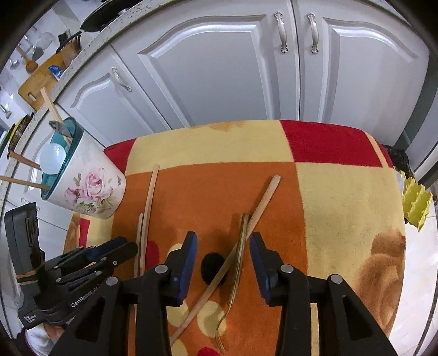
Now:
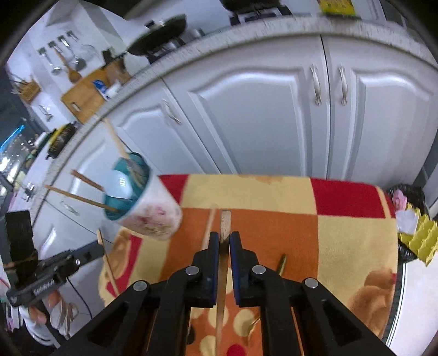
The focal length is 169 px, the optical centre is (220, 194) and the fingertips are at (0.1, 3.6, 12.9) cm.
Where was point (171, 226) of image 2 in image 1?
[112, 198]
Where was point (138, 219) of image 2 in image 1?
[69, 193]
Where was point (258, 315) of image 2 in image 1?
[224, 307]
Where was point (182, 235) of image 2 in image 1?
[126, 207]
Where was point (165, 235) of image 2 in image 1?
[107, 210]
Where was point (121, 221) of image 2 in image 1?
[51, 198]
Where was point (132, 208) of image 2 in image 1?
[59, 179]
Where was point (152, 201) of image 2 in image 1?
[83, 168]
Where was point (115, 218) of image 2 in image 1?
[46, 196]
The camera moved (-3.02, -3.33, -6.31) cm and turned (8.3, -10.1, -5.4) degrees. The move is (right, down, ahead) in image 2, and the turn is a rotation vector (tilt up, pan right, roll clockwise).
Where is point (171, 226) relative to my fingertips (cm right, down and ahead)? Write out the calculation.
In image 1: (112, 198)
Lens distortion: too large to triangulate
Depth ≈ 30.2 cm
Right of the camera ≈ -9.2 cm
Down from the camera ≈ 5.9 cm
From the fingertips = (right, down, depth) − fingertips = (-9.2, 5.9, 30.2) − (0.1, 3.6, 12.9) = (-9.3, 2.3, 17.3) cm
Between the fingers? no
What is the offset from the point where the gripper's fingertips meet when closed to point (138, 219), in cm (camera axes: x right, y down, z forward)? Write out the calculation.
In image 1: (69, 193)
Lens distortion: too large to triangulate
Depth ≈ 24.2 cm
Right of the camera ≈ -12.9 cm
Down from the camera ≈ 4.0 cm
From the fingertips = (right, down, depth) − fingertips = (-12.9, 4.0, 24.2) − (0.1, 3.6, 12.9) = (-13.0, 0.4, 11.3) cm
Between the fingers? no
